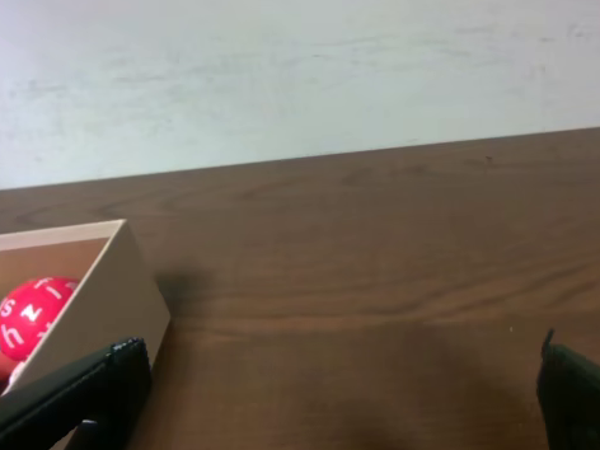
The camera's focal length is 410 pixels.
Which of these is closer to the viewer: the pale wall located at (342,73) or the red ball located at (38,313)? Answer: red ball
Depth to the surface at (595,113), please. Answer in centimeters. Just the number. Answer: 54.5
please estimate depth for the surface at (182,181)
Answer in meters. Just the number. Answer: 0.611
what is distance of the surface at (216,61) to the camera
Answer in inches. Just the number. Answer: 21.8
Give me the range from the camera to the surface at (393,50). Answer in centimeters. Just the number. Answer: 52.5
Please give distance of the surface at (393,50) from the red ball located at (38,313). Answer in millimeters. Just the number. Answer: 474
